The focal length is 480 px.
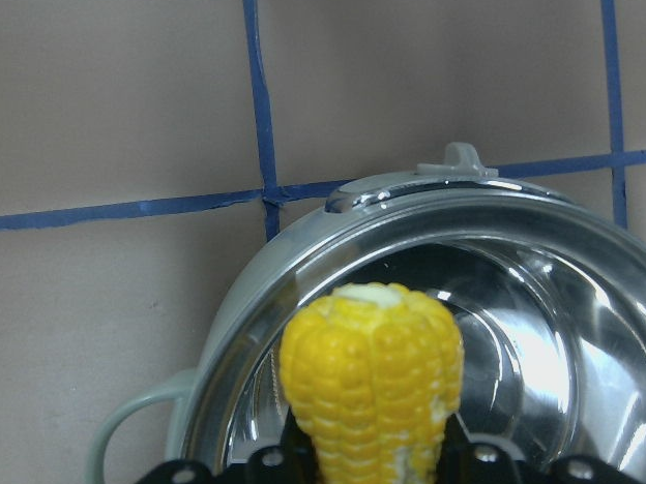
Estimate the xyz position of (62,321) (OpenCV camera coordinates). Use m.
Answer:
(-0.162, 0.049, 0.300)

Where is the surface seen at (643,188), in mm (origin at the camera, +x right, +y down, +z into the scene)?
(225, -37, 331)

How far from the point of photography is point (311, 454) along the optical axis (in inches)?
5.18

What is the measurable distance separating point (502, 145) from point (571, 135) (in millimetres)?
50

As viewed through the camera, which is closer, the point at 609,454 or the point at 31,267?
the point at 609,454

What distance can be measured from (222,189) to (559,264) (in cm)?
19.7

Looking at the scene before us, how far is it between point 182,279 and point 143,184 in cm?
6.4

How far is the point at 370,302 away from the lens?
135 millimetres

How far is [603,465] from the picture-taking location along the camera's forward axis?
0.110 m

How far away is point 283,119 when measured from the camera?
303mm

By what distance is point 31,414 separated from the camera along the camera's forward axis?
0.992 ft

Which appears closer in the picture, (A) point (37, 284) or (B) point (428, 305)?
(B) point (428, 305)

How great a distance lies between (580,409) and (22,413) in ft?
1.090

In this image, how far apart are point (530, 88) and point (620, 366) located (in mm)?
184

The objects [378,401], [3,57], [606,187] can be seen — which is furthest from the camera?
[606,187]

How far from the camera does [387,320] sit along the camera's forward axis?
12.8cm

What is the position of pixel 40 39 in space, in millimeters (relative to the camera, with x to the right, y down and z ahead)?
(-168, -121, 286)

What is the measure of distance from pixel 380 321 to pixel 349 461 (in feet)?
0.127

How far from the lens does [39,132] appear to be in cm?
28.9

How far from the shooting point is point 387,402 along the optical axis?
125 millimetres

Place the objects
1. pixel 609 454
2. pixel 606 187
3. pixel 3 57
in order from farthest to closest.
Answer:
1. pixel 606 187
2. pixel 3 57
3. pixel 609 454

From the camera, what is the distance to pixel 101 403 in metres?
0.306

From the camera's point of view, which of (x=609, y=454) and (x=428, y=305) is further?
(x=609, y=454)
